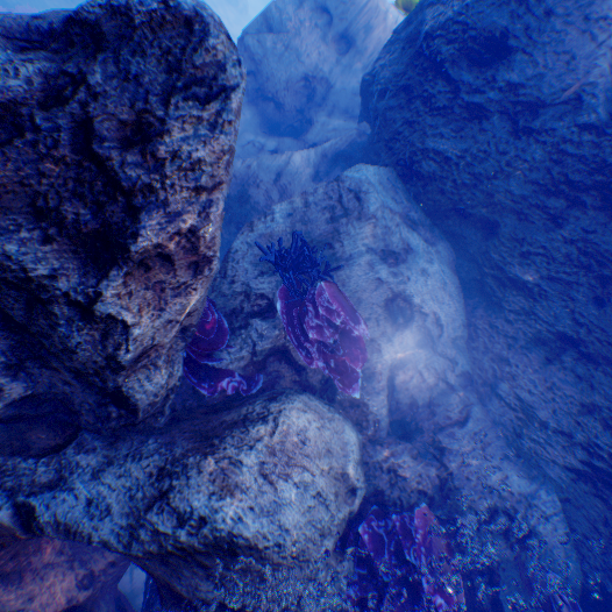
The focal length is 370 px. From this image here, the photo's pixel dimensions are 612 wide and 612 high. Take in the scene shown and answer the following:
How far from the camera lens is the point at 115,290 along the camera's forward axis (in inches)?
97.2

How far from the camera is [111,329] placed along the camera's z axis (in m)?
2.60

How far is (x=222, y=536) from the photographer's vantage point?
9.22 ft

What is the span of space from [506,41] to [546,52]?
1.66 ft

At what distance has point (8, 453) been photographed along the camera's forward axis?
9.82ft

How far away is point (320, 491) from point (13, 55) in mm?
3820

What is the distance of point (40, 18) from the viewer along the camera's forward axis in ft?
9.07

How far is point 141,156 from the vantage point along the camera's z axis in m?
2.33

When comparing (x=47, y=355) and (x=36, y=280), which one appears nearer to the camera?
(x=36, y=280)

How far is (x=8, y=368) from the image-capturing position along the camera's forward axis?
9.44ft

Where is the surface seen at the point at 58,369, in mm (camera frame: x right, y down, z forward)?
(-1989, 507, 2919)

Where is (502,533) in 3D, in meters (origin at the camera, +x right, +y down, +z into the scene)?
(2.38, 2.77, 4.65)

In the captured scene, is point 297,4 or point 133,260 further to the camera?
point 297,4

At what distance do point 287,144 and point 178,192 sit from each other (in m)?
7.35

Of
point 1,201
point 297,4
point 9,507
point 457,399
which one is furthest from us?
point 297,4

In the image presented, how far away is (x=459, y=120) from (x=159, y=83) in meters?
4.49

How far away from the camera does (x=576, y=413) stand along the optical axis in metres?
4.64

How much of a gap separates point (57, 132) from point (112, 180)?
1.23ft

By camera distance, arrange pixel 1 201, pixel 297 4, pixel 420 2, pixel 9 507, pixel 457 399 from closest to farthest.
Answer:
1. pixel 1 201
2. pixel 9 507
3. pixel 457 399
4. pixel 420 2
5. pixel 297 4

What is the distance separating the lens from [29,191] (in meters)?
2.25

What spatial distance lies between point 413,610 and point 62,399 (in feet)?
12.6

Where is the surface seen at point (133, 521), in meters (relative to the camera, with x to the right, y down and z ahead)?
(-1.30, 1.62, 2.76)
